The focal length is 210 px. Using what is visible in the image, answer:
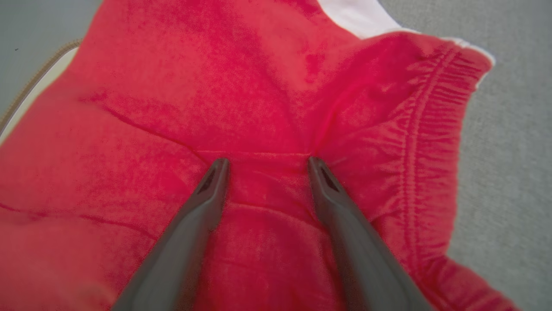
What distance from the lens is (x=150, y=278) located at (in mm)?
54
